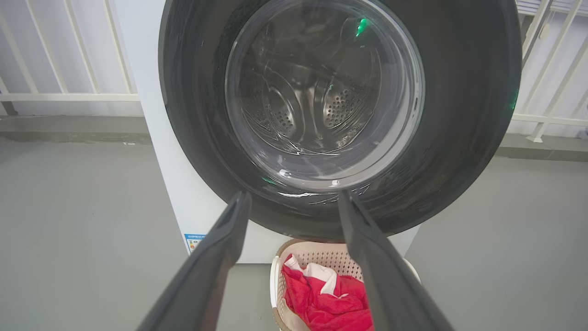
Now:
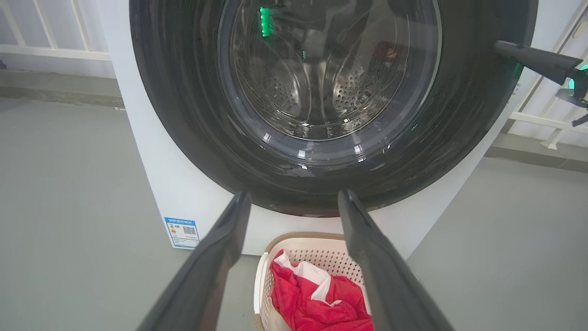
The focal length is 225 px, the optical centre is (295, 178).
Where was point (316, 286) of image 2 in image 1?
[324, 282]
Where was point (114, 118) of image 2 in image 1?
[125, 153]
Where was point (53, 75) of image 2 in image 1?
[64, 117]
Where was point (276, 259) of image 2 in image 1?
[286, 262]
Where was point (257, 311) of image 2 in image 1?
[274, 306]
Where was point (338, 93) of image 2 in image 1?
[327, 112]
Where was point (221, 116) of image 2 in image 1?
[231, 141]
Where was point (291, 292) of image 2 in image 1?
[303, 290]
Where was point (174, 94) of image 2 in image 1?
[193, 127]
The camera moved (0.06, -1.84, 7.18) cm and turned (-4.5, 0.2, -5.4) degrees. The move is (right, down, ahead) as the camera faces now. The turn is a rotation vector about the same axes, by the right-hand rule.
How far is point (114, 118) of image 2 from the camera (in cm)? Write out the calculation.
In image 1: (125, 153)
Lens distortion: too large to triangulate
Estimated depth ≈ 114.7 cm
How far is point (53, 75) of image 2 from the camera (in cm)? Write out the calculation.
In image 1: (64, 117)
Lens distortion: too large to triangulate
Estimated depth ≈ 124.2 cm
